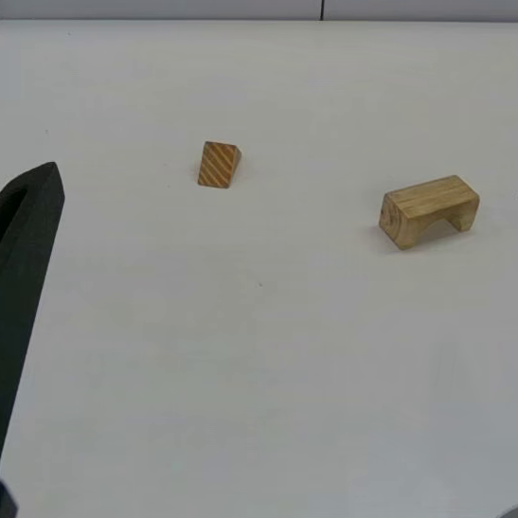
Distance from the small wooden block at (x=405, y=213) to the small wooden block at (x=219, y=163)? 14.8 cm
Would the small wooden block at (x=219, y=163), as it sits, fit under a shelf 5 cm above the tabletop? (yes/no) Yes
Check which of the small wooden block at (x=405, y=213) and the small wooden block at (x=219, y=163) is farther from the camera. The small wooden block at (x=219, y=163)
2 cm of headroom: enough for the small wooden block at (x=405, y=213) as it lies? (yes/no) No
